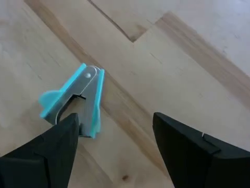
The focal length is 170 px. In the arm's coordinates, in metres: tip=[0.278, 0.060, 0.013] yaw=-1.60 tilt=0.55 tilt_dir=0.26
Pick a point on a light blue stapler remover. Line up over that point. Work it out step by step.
Light blue stapler remover: pixel (74, 99)
Where the gripper would land: (122, 122)
Offset right in the picture ≈ -0.036 m
Offset up in the picture ≈ 0.018 m
Picture right, in the arm's axes = (cos(yaw), sin(yaw)) = (cos(-1.60), sin(-1.60)) = (-0.029, -1.000)
Picture up, in the arm's axes = (-sin(yaw), cos(yaw)) = (1.000, -0.029)
Move = offset right × picture right + offset up × picture up = -0.036 × (-0.029, -1.000) + 0.018 × (1.000, -0.029) = (0.019, 0.035) m
Target = tip + move = (0.278, 0.060) + (0.019, 0.035) = (0.297, 0.095) m
Distance to move = √(0.019² + 0.035²) = 0.040 m
Already lined up (within 0.02 m)? 0.040 ≥ 0.02, so no
